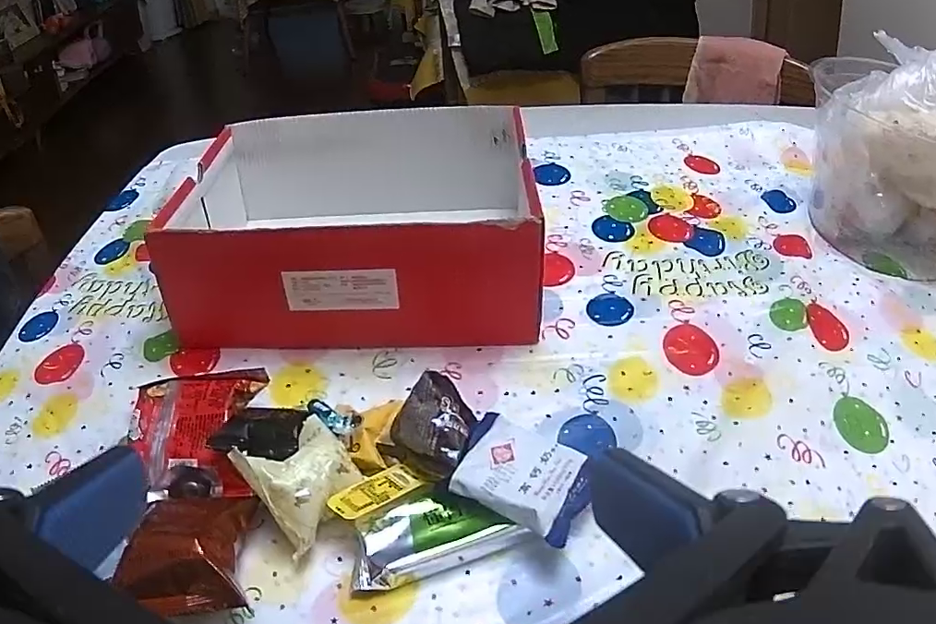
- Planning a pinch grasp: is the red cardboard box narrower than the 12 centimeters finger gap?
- No
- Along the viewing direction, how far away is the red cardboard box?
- 45.3 centimeters
